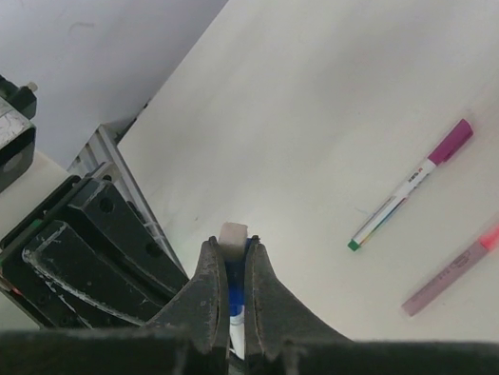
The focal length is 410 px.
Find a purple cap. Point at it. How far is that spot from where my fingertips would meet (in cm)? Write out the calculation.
Where the fingertips would meet: at (238, 251), depth ≈ 14.9 cm
Purple cap: at (451, 142), depth ≈ 33.4 cm
Ahead = object depth − fingertip depth = 33.4 − 14.9 = 18.5 cm
Right of the fingertips ≈ 17.3 cm
Down from the fingertips ≈ -6.8 cm
Straight-line distance = √(ahead² + right² + down²) = √(18.5² + 17.3² + (-6.8)²) = 26.2 cm
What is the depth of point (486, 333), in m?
0.29
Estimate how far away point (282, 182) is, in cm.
43.4
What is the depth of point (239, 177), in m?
0.47
